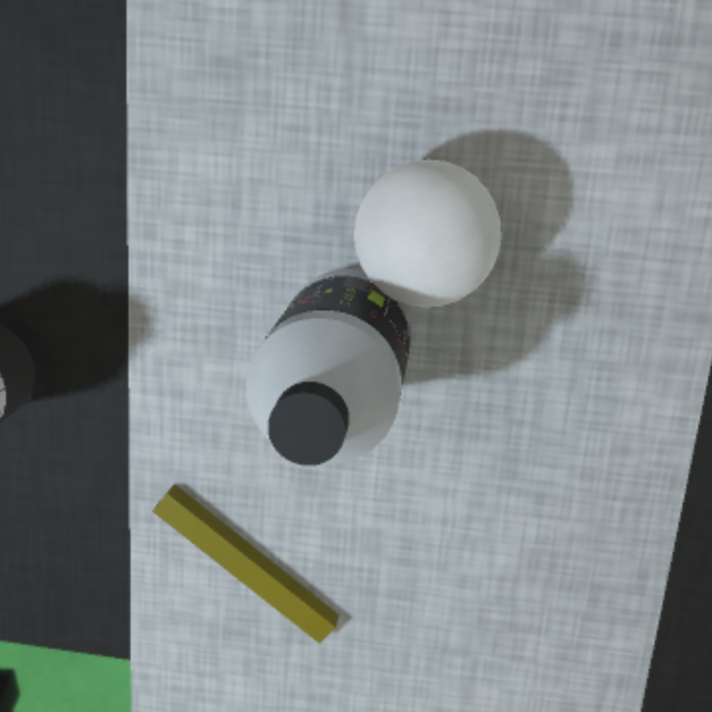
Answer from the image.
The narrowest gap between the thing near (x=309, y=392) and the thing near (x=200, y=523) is 10.0 centimeters.
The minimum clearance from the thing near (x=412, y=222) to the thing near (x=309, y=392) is 0.4 centimeters.
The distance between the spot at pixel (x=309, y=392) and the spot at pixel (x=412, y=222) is 9.2 centimeters.
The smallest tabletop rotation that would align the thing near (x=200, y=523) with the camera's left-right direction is 40 deg.
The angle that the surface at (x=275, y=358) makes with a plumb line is 37 deg.
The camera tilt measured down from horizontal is 71 deg.
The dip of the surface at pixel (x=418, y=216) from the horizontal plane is 24 deg.
